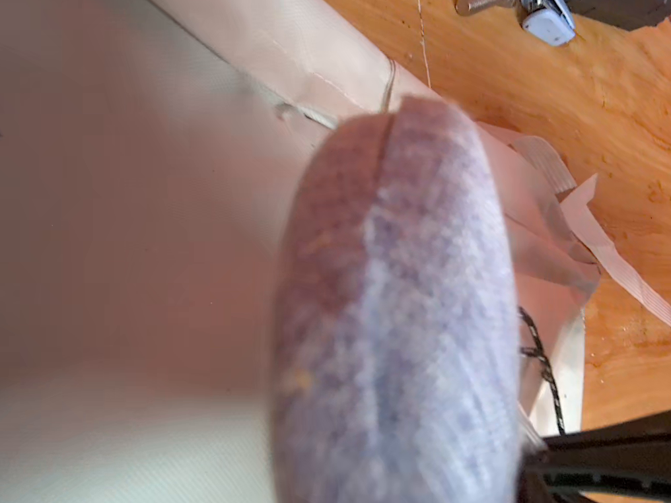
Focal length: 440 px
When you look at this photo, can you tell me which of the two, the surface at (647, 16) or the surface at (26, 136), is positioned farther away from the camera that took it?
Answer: the surface at (647, 16)
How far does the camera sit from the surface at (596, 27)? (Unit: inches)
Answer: 17.1 inches
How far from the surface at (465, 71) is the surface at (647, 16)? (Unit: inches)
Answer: 11.6 inches
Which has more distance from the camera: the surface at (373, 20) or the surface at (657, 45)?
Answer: the surface at (657, 45)
